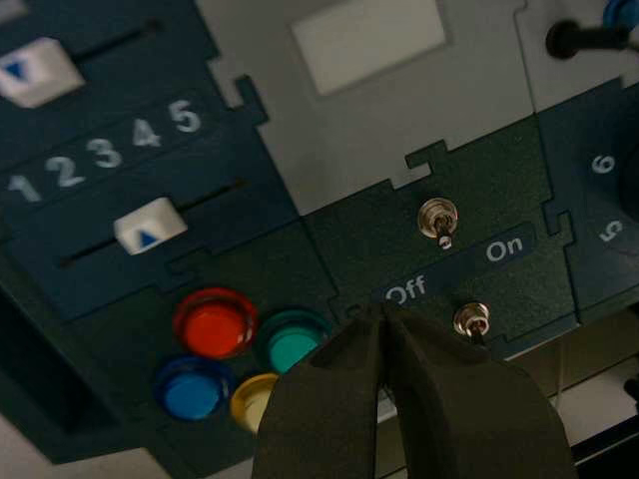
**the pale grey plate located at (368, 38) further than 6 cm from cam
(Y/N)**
Y.

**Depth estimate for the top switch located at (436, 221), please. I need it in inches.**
6.6 in, roughly.

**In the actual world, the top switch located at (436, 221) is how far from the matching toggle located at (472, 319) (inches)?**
roughly 2.0 in

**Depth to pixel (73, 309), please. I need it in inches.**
It's roughly 6.8 in from the lens.

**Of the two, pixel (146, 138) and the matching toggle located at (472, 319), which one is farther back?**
The matching toggle located at (472, 319) is the farther one.

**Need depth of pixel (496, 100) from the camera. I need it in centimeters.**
Depth: 15.7 cm.

